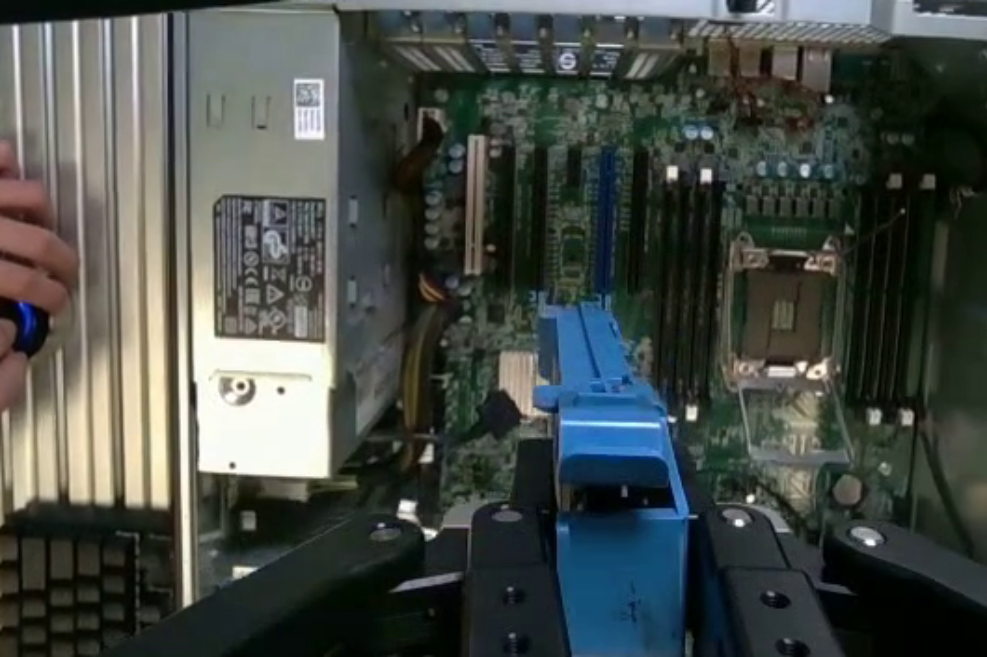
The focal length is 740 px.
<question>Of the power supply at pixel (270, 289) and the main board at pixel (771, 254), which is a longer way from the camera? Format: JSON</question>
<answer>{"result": "main board"}</answer>
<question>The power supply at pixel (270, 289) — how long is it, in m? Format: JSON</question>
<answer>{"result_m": 0.207}</answer>
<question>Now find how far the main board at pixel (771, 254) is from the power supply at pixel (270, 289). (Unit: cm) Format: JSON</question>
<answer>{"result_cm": 29.9}</answer>
